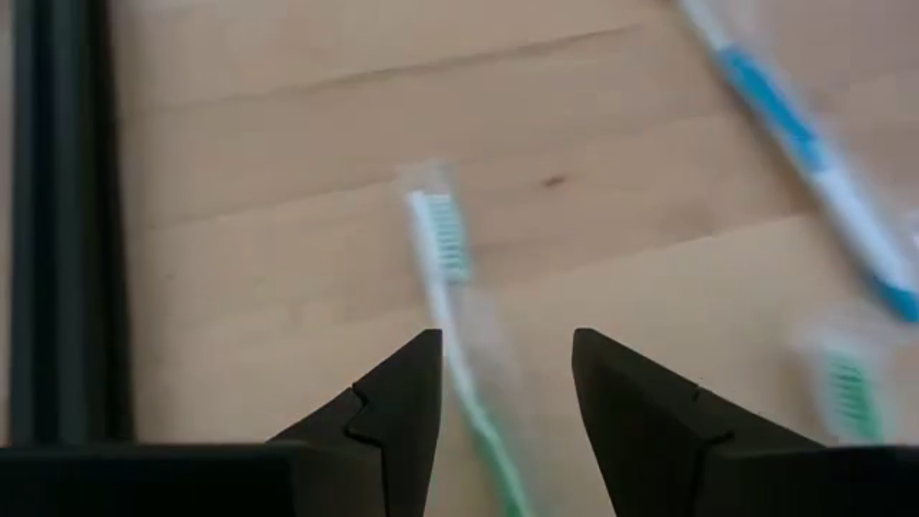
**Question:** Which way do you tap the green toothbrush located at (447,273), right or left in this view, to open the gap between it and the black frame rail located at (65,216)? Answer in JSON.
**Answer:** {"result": "right"}

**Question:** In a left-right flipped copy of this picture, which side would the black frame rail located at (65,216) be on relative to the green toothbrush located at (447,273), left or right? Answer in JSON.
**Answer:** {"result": "right"}

